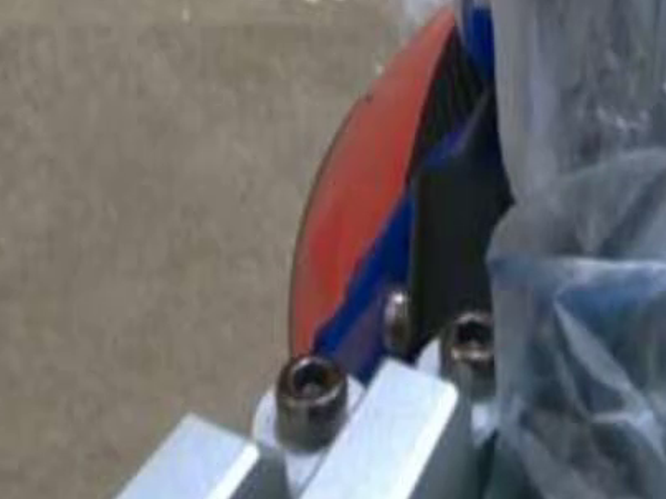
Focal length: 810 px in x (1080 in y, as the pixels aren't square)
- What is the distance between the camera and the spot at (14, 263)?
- 530 millimetres
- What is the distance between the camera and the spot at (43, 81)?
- 582 millimetres
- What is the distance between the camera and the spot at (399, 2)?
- 669 millimetres
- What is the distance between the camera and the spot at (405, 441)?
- 85 millimetres
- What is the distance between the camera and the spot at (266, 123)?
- 614 millimetres
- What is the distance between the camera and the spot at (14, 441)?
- 493 millimetres
